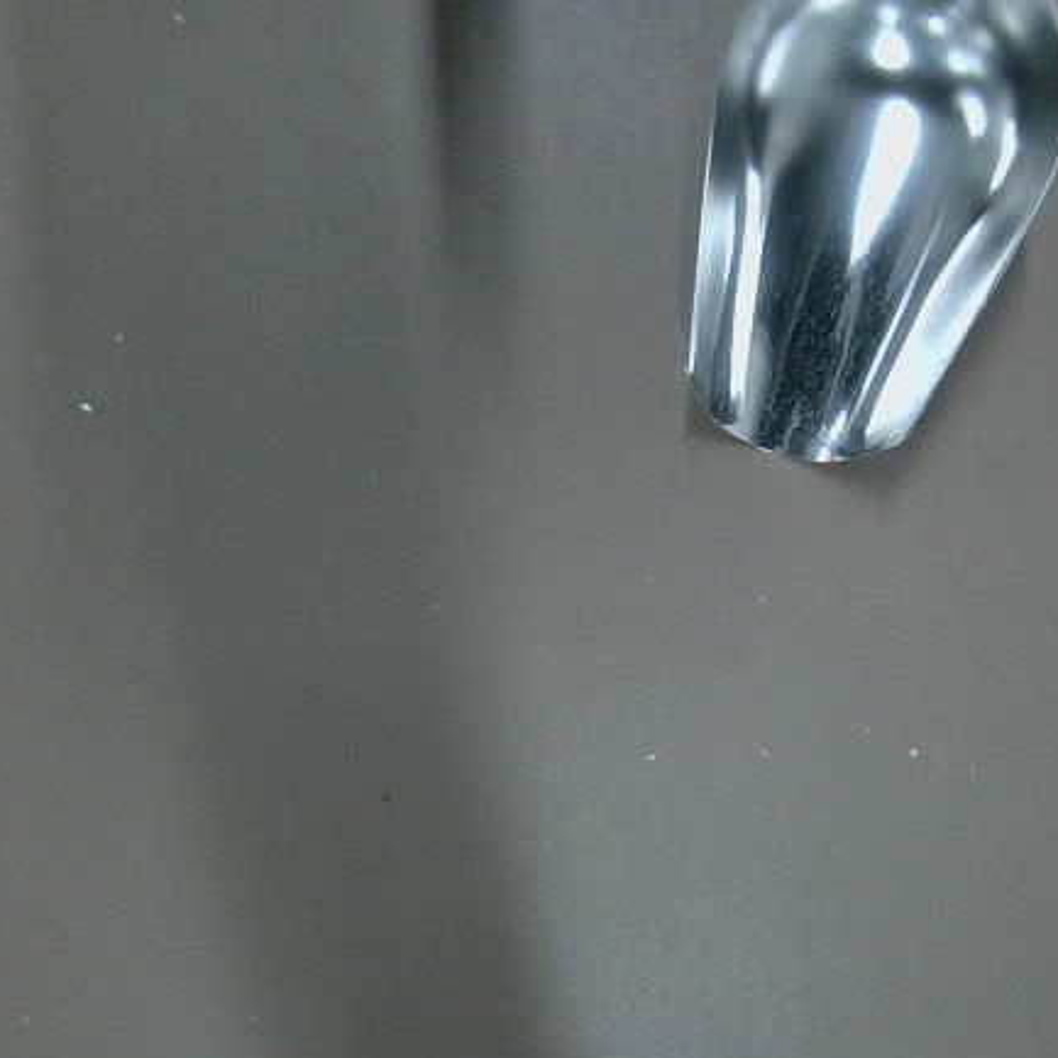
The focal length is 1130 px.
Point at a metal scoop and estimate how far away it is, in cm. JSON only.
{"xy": [878, 221], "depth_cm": 32.5}
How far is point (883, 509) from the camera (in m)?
0.35
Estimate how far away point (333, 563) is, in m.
0.35
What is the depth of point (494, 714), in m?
0.35
